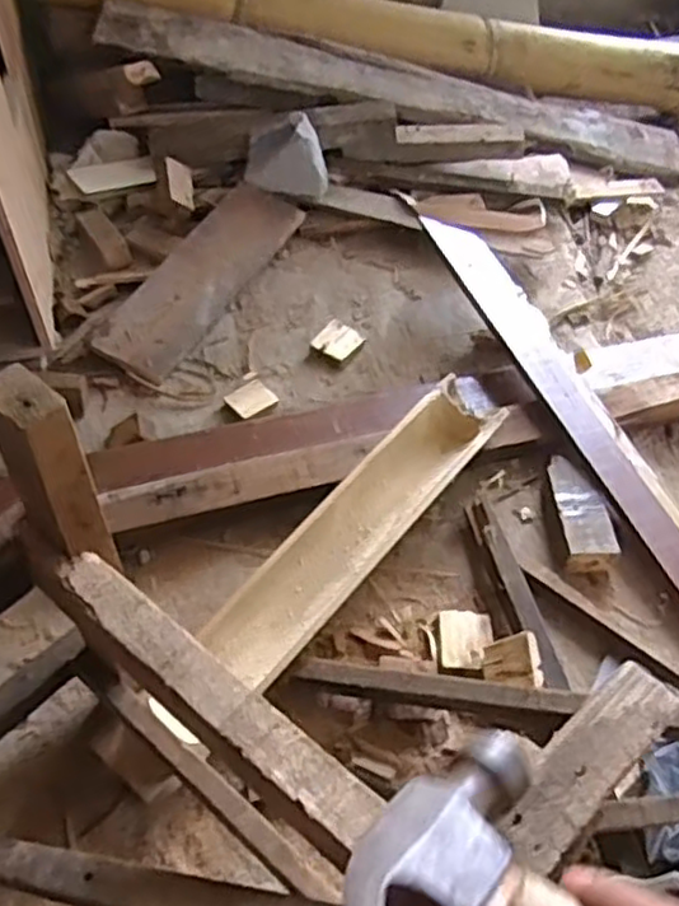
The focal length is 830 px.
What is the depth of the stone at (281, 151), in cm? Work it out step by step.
Opposite edges: (298, 111), (298, 199)
Physical size ≈ 14.6 cm
Apparent size = 199 − 111 = 88 px
Depth = focal length × physical size / apparent size = 830 × 14.6 / 88 = 137.7 cm
